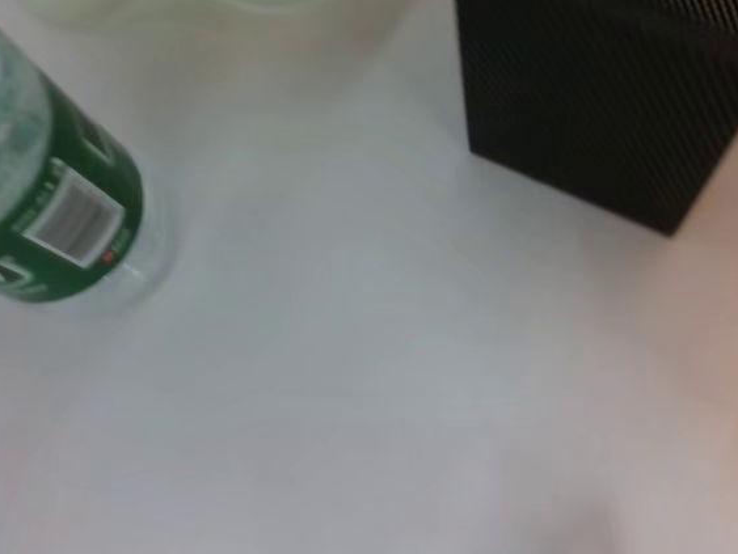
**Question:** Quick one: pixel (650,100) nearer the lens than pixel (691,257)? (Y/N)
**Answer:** Y.

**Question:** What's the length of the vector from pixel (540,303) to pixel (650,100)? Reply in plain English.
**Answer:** About 0.079m.

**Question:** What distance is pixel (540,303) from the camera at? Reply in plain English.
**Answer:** Its depth is about 0.243m.

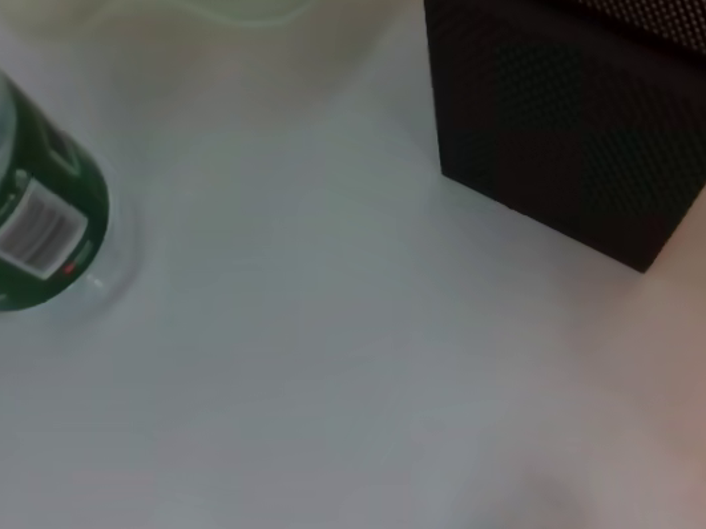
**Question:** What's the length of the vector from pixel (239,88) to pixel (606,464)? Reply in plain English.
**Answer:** About 0.171m.

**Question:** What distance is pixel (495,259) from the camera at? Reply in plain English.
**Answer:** Its depth is about 0.250m.

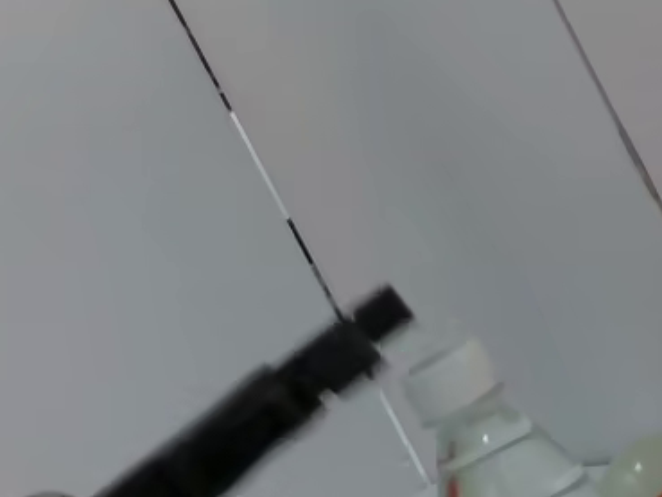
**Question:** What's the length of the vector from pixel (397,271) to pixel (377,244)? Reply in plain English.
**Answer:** About 0.028m.

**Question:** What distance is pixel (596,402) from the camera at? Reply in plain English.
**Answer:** Its depth is about 0.761m.

